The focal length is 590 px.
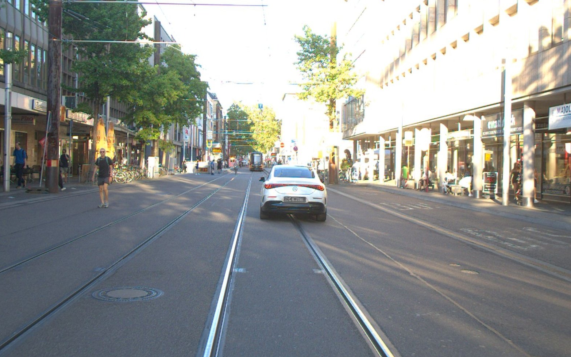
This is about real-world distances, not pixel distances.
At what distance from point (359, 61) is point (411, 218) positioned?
119ft

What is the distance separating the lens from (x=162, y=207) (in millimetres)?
19783

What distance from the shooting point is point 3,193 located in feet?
71.3

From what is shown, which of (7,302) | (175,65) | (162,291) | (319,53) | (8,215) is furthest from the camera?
(175,65)

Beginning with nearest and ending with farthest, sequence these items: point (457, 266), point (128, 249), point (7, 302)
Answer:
point (7, 302) < point (457, 266) < point (128, 249)

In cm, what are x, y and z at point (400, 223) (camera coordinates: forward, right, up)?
(1646, 319, -120)

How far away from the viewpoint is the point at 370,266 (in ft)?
29.9

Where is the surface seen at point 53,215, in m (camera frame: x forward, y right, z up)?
(15.43, -6.11, -0.93)

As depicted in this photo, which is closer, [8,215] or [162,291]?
[162,291]

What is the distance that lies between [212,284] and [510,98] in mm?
18404

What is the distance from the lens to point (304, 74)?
149 ft

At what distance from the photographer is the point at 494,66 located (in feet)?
84.5

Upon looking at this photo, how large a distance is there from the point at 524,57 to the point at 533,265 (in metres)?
14.4

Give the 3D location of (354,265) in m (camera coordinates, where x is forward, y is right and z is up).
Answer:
(8.98, 1.03, -1.26)

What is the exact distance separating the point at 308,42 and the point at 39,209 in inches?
1247

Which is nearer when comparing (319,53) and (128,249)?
(128,249)

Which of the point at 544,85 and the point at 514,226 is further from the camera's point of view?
the point at 544,85

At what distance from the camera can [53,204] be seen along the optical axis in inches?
723

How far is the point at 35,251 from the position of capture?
32.5 ft

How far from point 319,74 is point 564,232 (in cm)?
3124

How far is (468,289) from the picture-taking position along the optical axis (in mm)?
7842

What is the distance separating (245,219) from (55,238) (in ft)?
20.3

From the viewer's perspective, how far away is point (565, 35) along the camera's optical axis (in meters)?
19.2
